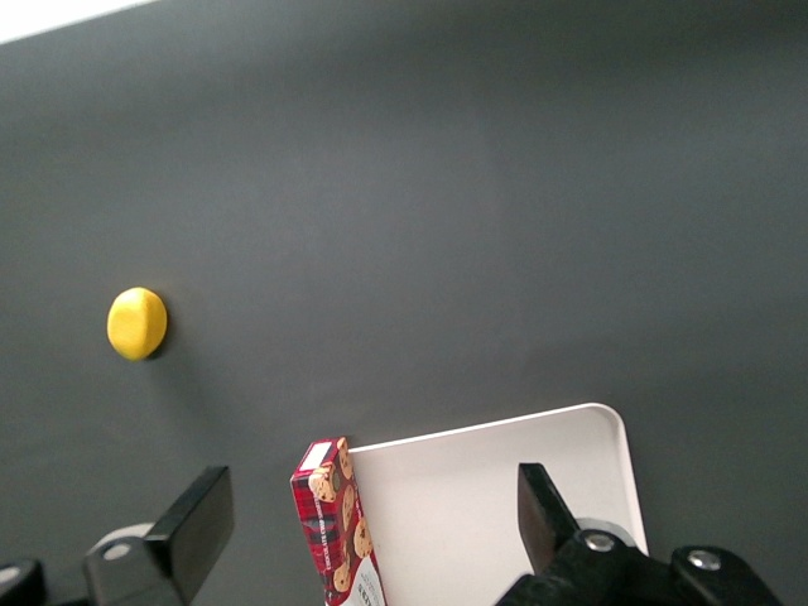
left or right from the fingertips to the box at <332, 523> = left
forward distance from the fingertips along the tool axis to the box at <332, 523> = 30 cm
